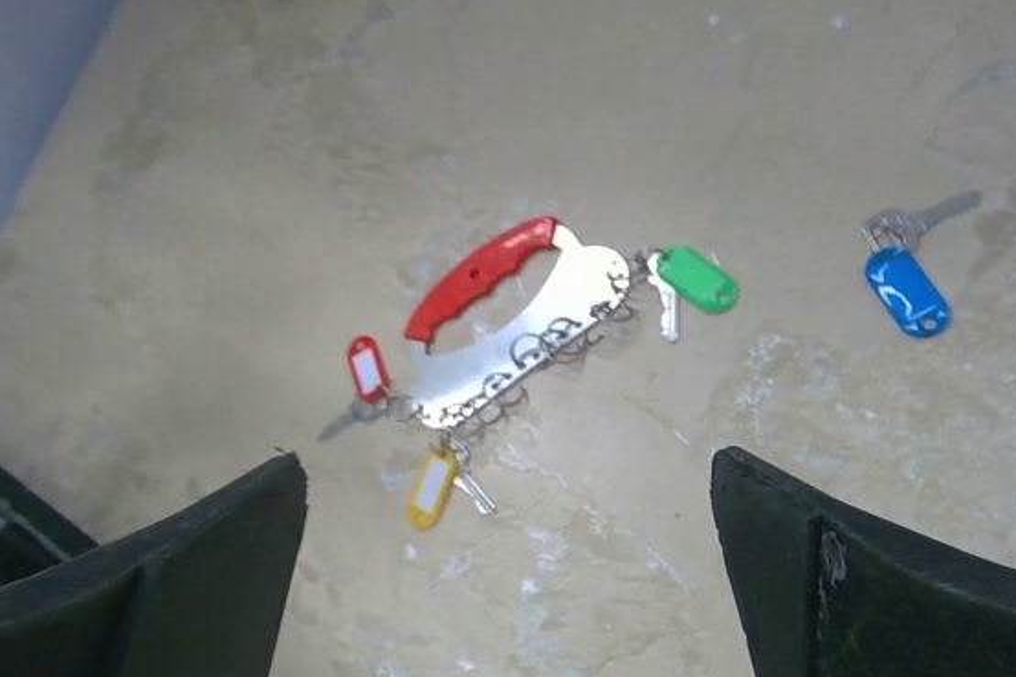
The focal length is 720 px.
required jaw opening for the blue tag at pixel [895, 274] = 2.4 centimeters
the blue tag at pixel [895, 274] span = 4.9 centimeters
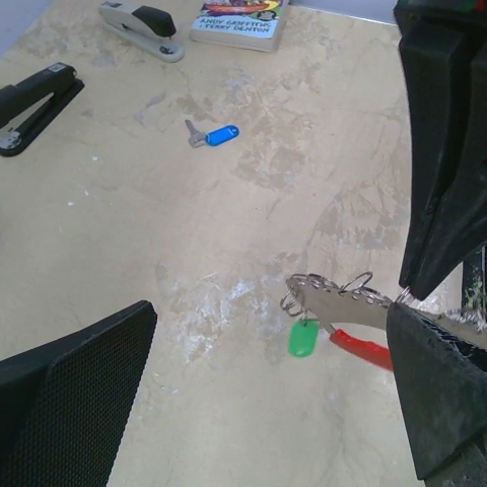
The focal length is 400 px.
required jaw opening for the green-tagged key at pixel [303, 334] = 2.7 centimeters
